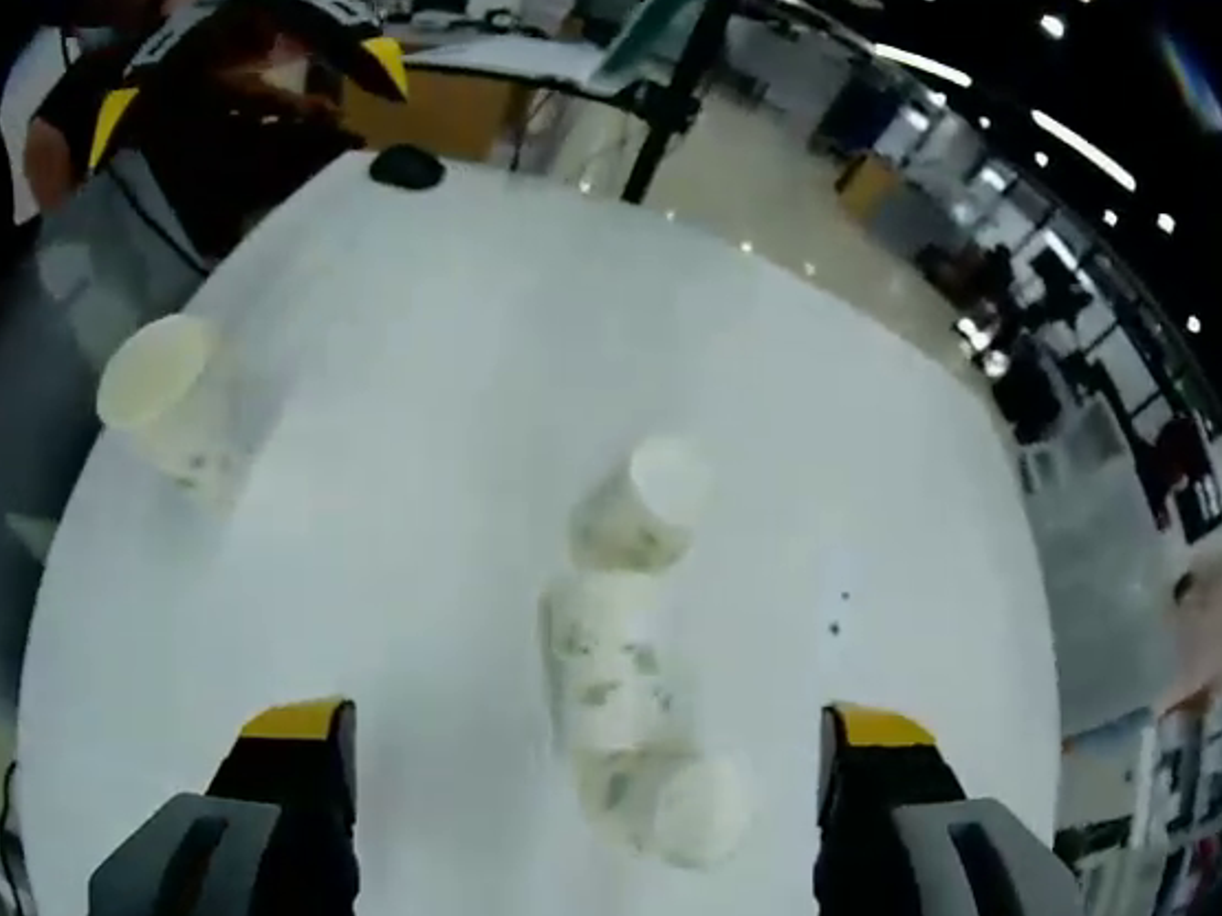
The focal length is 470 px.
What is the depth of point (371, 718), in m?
0.201
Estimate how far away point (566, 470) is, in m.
0.300
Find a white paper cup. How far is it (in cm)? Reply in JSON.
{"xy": [635, 522], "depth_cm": 21.5}
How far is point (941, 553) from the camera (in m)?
0.396
